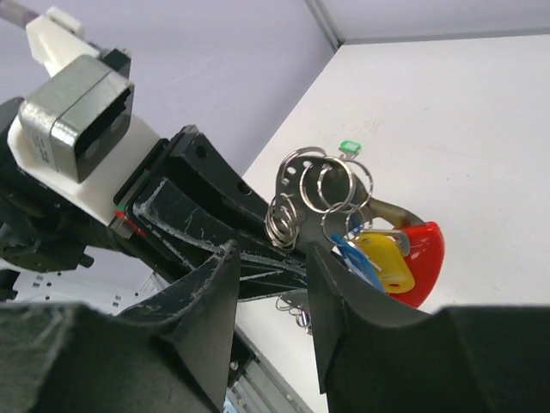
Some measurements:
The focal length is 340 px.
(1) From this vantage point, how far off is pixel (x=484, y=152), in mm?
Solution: Estimated at 506 mm.
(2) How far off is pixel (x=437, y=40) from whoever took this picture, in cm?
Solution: It's roughly 69.5 cm from the lens.
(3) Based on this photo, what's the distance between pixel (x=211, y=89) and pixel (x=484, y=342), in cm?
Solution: roughly 82.5 cm
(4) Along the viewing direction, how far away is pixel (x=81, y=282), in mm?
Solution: Looks like 469 mm.
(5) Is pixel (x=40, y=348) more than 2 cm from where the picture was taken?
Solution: yes
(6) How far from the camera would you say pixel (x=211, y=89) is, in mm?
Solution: Pixel (x=211, y=89) sits about 783 mm away.
